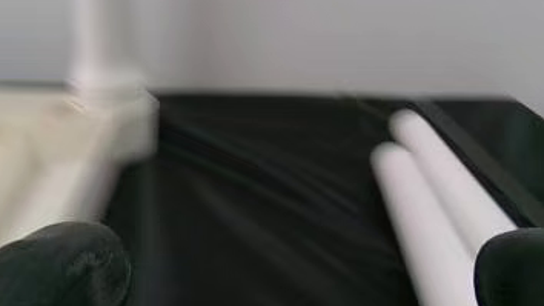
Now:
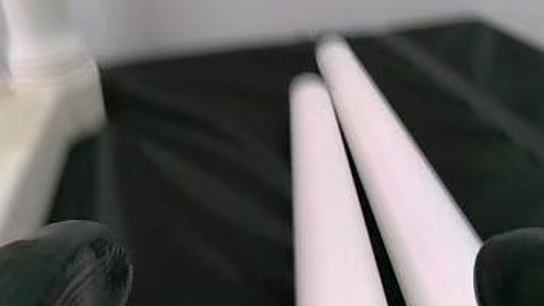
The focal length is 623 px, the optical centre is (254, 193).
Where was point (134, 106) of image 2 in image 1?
[181, 140]
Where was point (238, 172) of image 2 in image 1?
[274, 220]
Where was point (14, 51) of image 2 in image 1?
[80, 71]
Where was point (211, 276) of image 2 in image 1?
out of view
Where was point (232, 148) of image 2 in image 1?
[270, 195]
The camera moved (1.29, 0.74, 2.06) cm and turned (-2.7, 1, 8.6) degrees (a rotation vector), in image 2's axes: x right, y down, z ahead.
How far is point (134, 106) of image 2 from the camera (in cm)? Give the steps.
Same point in image 1: (181, 140)
Lens distortion: small
Corrected for the turn = (181, 140) rotated by (2.7, -1, -8.6) degrees = (160, 123)
Disparity in x = 160 − 134 = 26 px
Pixels from centre = 160 − 254 = -94 px
Depth = (focal length × move right − pixels from centre × move ahead) / disparity = (623 × 1.29 − (-94) × 2.06) / 26 = (803.67 − (-193.64)) / 26 = 997.31 / 26 = 38.4 cm
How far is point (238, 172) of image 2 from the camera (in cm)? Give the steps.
Same point in image 1: (274, 220)
Lens distortion: small
Corrected for the turn = (274, 220) rotated by (2.7, -1, -8.6) degrees = (265, 188)
Disparity in x = 265 − 238 = 27 px
Pixels from centre = 265 − 254 = 11 px
Depth = (focal length × move right − pixels from centre × move ahead) / disparity = (623 × 1.29 − 11 × 2.06) / 27 = (803.67 − 22.66) / 27 = 781.01 / 27 = 28.9 cm
